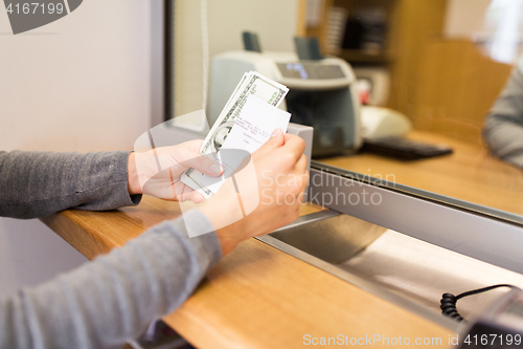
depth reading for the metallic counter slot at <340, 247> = 26.6 inches
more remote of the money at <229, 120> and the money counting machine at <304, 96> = the money counting machine
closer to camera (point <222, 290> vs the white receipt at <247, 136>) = point <222, 290>
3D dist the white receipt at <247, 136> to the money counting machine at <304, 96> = 13.1 inches
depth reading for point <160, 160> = 23.4 inches
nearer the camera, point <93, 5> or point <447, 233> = point <447, 233>
